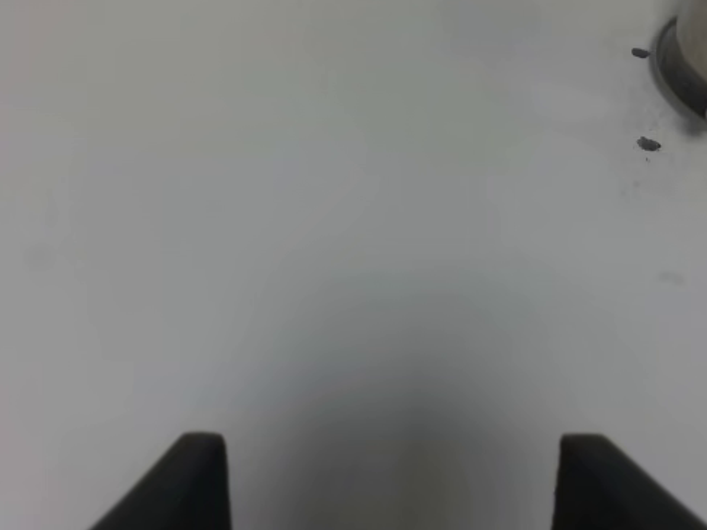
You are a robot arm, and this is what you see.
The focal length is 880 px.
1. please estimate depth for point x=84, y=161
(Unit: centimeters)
40.4 cm
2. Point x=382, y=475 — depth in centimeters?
33.8 cm
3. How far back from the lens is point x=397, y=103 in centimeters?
43.7 cm
